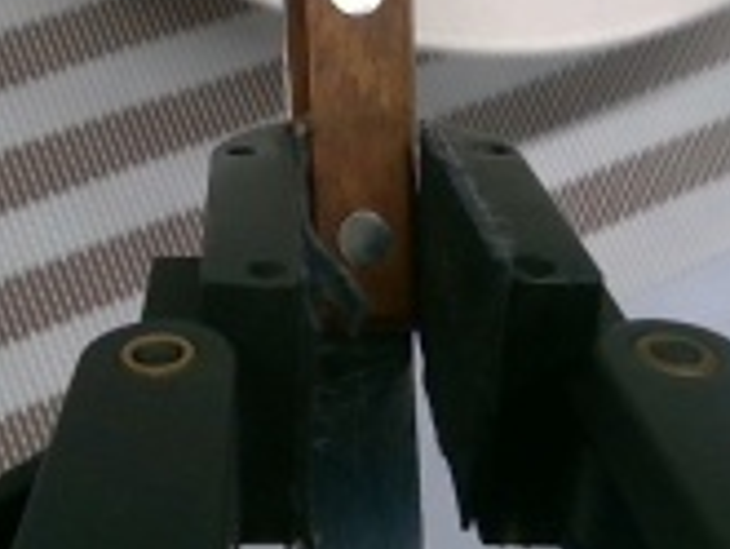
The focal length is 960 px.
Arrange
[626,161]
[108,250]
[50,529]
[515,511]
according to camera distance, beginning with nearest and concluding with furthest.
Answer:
[50,529] → [515,511] → [108,250] → [626,161]

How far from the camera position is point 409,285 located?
0.100 m

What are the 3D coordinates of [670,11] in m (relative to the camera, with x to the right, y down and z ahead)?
(0.055, -0.048, 0.178)

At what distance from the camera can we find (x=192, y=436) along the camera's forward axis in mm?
60

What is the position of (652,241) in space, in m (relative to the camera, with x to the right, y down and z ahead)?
(0.059, -0.007, 0.207)

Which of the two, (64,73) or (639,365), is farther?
(64,73)

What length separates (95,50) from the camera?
0.179 m

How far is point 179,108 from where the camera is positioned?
0.182 m

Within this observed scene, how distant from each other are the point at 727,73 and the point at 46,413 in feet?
0.533

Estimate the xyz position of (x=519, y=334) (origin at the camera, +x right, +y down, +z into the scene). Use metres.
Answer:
(0.011, 0.004, 0.075)

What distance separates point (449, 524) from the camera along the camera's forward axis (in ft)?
0.604

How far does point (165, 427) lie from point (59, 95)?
131 millimetres

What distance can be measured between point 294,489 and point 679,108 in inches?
6.49

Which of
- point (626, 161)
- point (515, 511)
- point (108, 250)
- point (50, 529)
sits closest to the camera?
point (50, 529)

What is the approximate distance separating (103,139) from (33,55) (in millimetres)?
21

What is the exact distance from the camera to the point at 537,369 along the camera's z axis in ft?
0.251

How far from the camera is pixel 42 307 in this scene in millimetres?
169

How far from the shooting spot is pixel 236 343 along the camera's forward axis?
0.242ft

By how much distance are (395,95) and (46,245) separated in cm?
9.4

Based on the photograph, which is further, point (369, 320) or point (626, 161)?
point (626, 161)

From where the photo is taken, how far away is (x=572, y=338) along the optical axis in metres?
0.076

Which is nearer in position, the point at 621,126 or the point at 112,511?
the point at 112,511

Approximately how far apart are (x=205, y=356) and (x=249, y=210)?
1.9 centimetres
